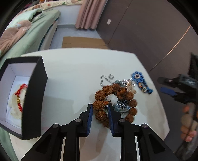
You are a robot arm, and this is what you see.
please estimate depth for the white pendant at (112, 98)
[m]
0.126

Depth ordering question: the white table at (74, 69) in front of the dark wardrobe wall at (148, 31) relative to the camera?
Yep

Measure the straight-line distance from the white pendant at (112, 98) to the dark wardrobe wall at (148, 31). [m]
0.714

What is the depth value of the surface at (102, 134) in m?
0.112

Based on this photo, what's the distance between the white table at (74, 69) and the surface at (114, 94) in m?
0.099

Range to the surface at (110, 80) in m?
0.175

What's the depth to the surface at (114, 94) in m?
0.137

